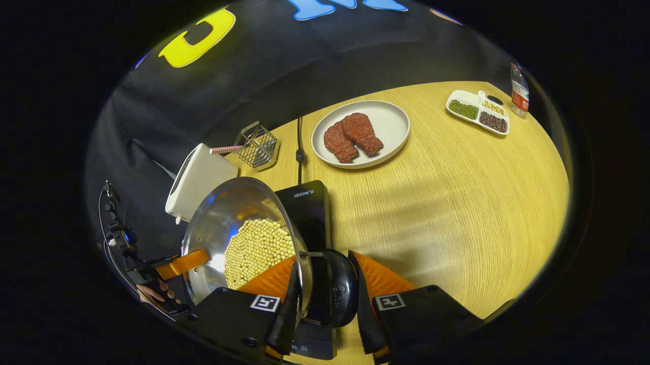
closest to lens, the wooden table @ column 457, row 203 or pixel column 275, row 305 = pixel column 275, row 305
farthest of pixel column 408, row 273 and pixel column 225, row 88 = pixel column 225, row 88
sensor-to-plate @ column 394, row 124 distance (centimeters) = 30.3
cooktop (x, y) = column 307, row 208
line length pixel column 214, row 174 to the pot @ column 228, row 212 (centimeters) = 20.1
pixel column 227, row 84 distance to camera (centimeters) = 36.6
